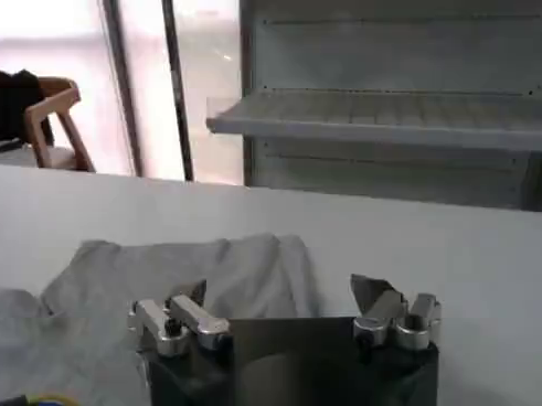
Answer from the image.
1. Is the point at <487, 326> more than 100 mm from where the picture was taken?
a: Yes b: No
a
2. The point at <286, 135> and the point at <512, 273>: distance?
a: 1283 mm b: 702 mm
b
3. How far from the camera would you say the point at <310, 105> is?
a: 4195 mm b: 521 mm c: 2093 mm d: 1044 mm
d
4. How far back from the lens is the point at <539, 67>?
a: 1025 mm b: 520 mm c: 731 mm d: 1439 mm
a
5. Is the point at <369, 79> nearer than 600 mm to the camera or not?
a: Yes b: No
b
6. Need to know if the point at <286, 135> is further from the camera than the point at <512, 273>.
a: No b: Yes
b
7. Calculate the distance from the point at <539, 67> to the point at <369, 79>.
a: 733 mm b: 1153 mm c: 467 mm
c
